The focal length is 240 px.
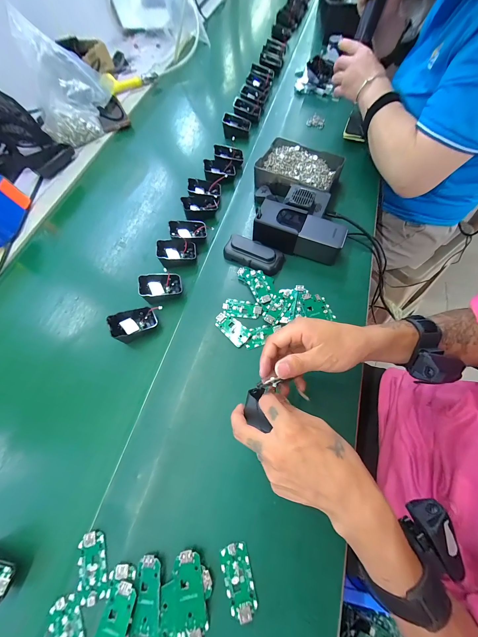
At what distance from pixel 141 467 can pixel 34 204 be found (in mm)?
633

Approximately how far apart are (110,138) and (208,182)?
1.351ft

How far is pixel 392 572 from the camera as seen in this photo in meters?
0.191

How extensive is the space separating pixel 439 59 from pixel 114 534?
0.848m

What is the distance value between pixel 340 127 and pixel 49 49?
0.686 metres

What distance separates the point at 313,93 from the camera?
71.0 cm

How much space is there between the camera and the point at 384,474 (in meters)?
0.350

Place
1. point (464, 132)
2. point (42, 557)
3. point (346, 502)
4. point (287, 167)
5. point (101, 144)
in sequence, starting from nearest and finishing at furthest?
point (346, 502) < point (42, 557) < point (464, 132) < point (287, 167) < point (101, 144)

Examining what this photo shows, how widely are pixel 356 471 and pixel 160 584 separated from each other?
0.251m

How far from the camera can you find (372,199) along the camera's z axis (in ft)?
1.703

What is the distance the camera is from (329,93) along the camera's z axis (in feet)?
2.270

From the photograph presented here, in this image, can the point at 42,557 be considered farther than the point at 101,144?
No

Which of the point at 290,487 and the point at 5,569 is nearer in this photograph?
the point at 290,487

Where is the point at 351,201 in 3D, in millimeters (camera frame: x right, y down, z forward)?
(244, -250, 518)

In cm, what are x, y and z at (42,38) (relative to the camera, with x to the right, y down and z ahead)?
(-41.3, -59.0, 55.0)

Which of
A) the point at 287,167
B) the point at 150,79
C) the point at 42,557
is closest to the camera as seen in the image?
the point at 42,557

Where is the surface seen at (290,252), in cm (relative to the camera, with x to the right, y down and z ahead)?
(9.8, -12.1, 44.6)

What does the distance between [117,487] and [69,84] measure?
33.19 inches

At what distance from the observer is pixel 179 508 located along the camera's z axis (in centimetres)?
28.9

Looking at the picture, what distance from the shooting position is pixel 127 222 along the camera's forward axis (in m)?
0.538

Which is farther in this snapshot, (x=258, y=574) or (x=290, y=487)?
(x=258, y=574)

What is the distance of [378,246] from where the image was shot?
0.468m

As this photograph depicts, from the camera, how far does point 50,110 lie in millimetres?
638
